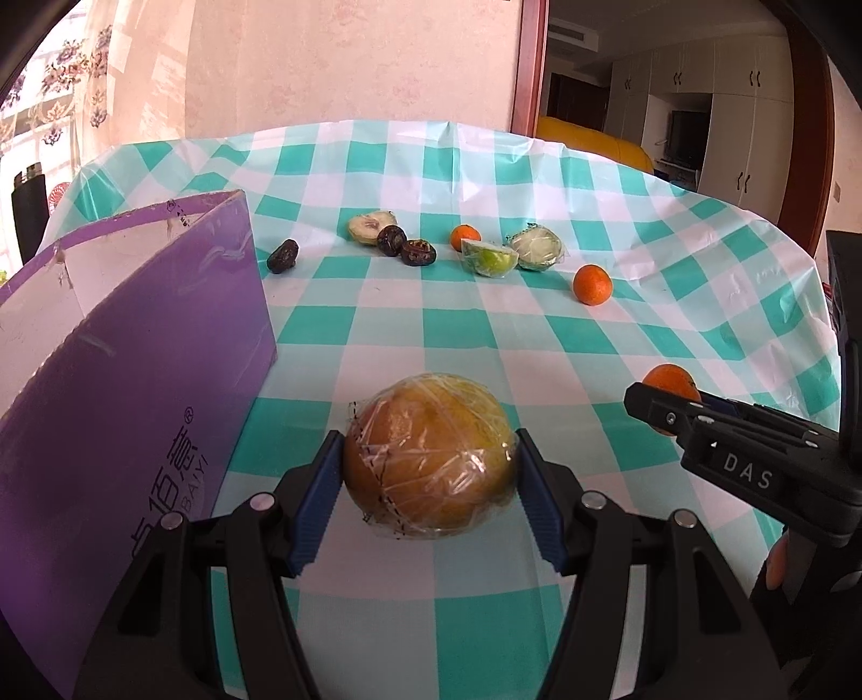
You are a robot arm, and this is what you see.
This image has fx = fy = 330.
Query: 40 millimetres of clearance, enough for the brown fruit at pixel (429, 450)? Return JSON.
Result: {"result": false}
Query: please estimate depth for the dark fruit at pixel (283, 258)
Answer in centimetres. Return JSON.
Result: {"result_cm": 32.3}
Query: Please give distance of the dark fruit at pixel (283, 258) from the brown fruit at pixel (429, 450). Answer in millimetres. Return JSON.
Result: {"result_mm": 307}
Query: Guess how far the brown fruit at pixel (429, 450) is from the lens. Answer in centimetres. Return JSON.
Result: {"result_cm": 9.5}
